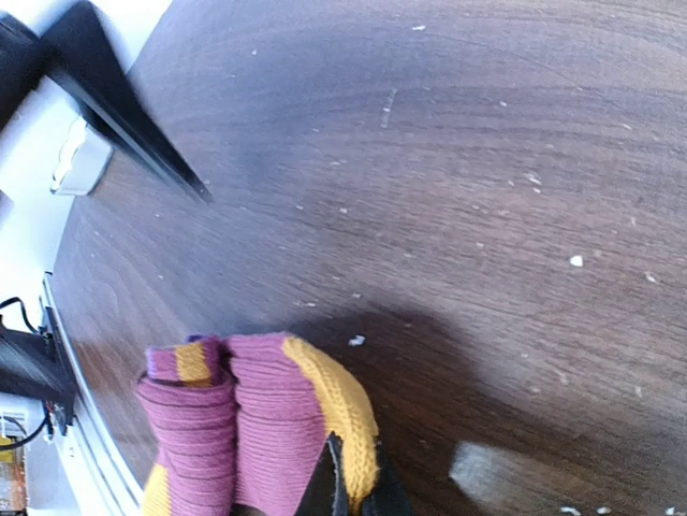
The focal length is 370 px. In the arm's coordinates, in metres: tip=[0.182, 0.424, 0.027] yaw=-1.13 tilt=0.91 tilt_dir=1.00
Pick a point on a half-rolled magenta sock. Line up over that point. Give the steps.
Half-rolled magenta sock: at (185, 392)
Spot straight below the gripper: (381, 442)
Offset right in the picture ≈ -0.057 m
Offset up in the picture ≈ 0.013 m
Picture right, in the arm's axes = (cos(yaw), sin(yaw)) = (cos(-1.13), sin(-1.13)) = (0.427, -0.904)
Picture up, in the arm's axes = (-sin(yaw), cos(yaw)) = (0.904, 0.427)
Move = offset right · picture right + offset up · picture up = -0.057 · (0.427, -0.904) + 0.013 · (0.904, 0.427) = (-0.013, 0.057) m
Target = tip + move = (0.182, 0.424) + (-0.013, 0.057) = (0.169, 0.481) m
Distance to move = √((-0.013)² + 0.057²) = 0.058 m
Lined up before the move (within 0.02 m)? 0.058 ≥ 0.02, so no
